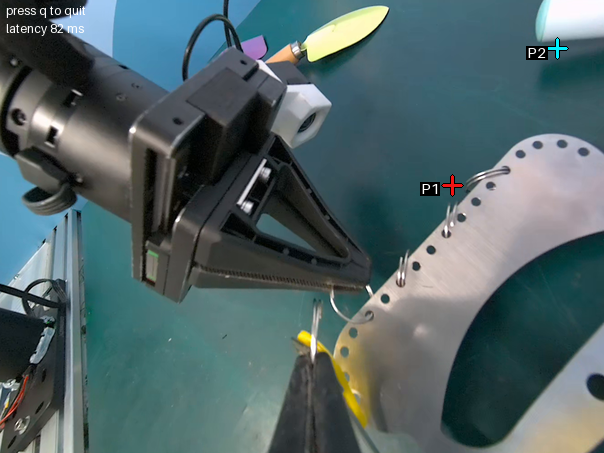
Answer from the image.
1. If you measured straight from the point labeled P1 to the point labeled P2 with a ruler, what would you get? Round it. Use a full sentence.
The estimated distance from the point labeled P2 to the point labeled P1 is 11 cm.
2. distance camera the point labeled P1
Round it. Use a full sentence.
From the viewpoint of this photo, the point labeled P1 is 18 cm away.
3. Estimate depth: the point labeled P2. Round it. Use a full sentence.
The z-distance from the camera to the point labeled P2 is 18 cm.
